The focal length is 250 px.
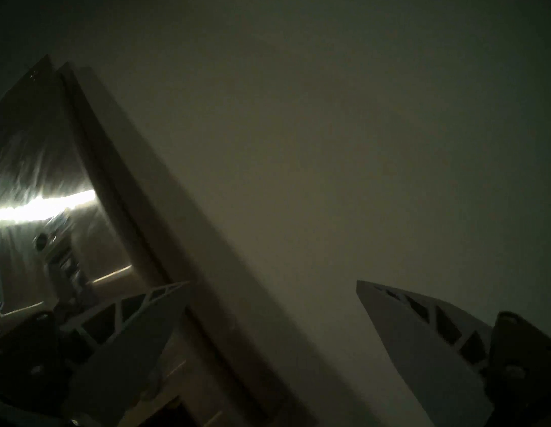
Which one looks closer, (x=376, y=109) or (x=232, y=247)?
(x=232, y=247)

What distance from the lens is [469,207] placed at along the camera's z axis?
7.97 inches

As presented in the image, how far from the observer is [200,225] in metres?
0.232

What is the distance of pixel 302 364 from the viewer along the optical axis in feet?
0.569

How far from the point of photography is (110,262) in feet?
0.540

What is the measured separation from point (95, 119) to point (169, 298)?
1.189 feet

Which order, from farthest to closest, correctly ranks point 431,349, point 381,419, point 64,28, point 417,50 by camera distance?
point 64,28 > point 417,50 > point 381,419 > point 431,349

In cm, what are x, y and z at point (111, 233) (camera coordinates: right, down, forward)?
(-12.3, 1.4, 17.4)

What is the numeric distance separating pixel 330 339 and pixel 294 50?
35.0cm

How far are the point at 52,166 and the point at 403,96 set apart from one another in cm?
38.3

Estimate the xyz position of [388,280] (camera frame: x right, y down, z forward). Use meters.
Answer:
(0.090, 0.053, 0.189)

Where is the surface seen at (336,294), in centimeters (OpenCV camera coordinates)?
(4.8, 6.4, 19.1)

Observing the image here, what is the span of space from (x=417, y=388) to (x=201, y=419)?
117 mm

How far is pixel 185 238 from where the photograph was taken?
0.752 feet

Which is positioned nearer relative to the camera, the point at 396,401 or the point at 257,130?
the point at 396,401

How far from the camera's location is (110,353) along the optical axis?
60mm

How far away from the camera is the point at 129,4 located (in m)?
0.493

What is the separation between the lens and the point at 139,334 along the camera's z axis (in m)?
0.072

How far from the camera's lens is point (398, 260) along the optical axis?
0.195 m

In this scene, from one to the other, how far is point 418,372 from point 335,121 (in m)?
0.245

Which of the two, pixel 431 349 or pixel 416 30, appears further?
pixel 416 30

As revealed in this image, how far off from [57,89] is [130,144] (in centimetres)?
15.5

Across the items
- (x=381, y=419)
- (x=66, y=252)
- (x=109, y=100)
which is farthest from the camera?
(x=109, y=100)
